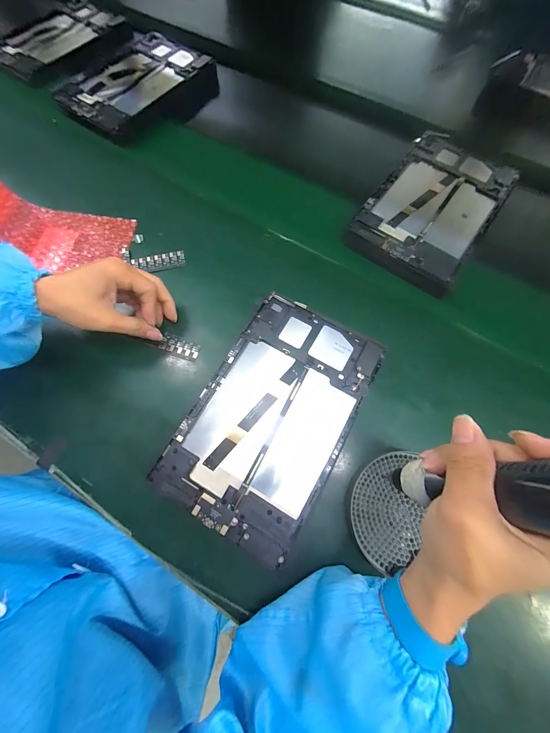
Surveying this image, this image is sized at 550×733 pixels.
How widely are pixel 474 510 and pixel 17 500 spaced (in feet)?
1.09

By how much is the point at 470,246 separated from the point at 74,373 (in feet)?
1.71

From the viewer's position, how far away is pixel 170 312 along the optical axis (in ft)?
1.06

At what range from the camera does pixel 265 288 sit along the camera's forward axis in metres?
0.37

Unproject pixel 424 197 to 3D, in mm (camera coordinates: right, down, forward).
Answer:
(208, -235, 383)

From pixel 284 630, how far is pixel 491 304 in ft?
1.35

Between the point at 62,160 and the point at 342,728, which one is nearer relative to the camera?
the point at 342,728

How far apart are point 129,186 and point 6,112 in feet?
0.78

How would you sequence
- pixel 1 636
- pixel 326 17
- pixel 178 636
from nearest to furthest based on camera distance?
pixel 1 636, pixel 178 636, pixel 326 17

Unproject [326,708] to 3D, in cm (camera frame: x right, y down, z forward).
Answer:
(3.2, 21.2, 17.1)

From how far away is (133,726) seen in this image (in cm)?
18.7

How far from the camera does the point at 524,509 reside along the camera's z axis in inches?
5.61

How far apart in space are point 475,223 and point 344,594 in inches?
17.67

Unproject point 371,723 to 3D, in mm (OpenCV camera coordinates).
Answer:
(56, 205, 158)

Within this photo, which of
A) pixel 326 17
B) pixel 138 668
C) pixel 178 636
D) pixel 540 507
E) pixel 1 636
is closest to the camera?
pixel 540 507

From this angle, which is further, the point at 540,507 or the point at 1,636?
the point at 1,636

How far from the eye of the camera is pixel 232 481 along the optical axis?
267 millimetres

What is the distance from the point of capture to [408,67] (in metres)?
0.70

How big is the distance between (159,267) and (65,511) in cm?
28.9

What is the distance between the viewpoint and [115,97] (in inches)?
17.33

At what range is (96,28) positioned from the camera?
1.766ft

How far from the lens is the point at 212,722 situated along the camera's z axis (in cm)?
19.7

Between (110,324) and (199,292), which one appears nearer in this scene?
(110,324)
